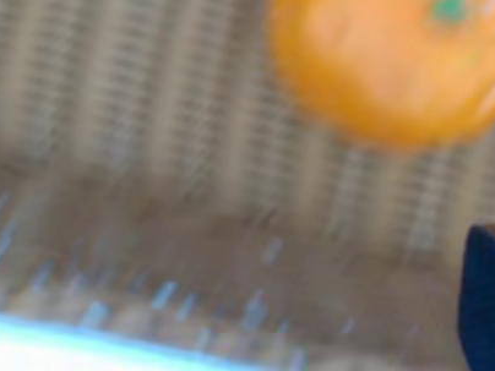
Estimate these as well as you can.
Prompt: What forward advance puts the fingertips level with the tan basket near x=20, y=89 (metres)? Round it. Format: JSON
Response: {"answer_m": 0.14}

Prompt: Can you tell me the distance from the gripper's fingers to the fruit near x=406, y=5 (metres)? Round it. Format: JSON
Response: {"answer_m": 0.13}

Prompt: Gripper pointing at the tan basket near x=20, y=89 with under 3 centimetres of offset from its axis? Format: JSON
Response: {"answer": false}

